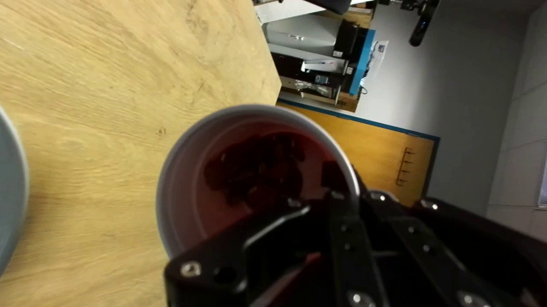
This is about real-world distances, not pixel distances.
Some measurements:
- What distance is there between pixel (60, 265) and pixel (119, 255)? Tell me briefly.
- Best guess: 8.9 cm.
- So how far away from us is pixel (528, 185) in this picture? Tell me briefly.
- It's 307.9 cm away.
- Say the depth of pixel (466, 143). Tell me briefly.
- I'd estimate 369.9 cm.
- Work out how far pixel (119, 255) is from the camera's viewpoint. Tell me briefly.
- Close to 39.5 cm.
- Could you estimate how far pixel (346, 96) is from the camera? Tell me briefly.
- That's 357.3 cm.
- Compared with pixel (74, 90), is pixel (113, 233) farther from the camera?
- Yep.
- Measure pixel (528, 185) to pixel (466, 143), straight line. Tell me briefly.
- 79.4 cm or so.
